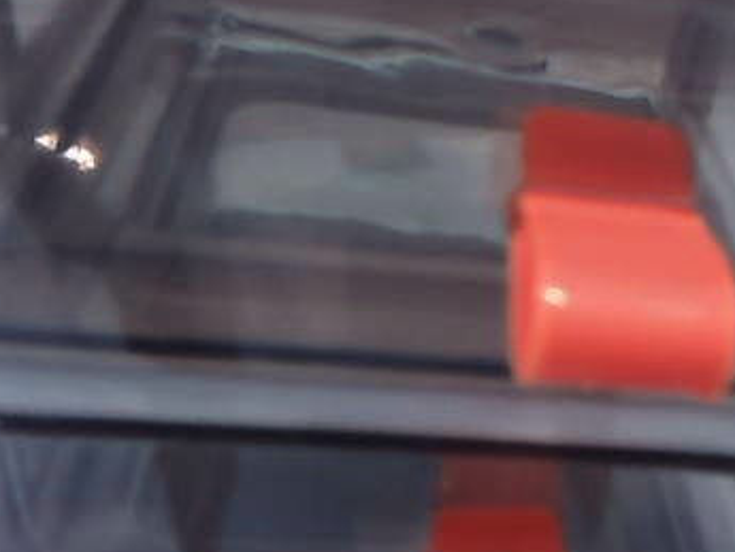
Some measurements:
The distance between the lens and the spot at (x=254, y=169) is 0.08 meters.
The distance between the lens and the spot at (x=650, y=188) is 0.08 meters.
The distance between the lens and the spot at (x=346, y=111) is 0.08 meters.
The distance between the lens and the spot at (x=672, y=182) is 0.08 meters.
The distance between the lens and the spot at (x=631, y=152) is 0.08 meters.
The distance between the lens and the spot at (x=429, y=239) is 0.09 meters.
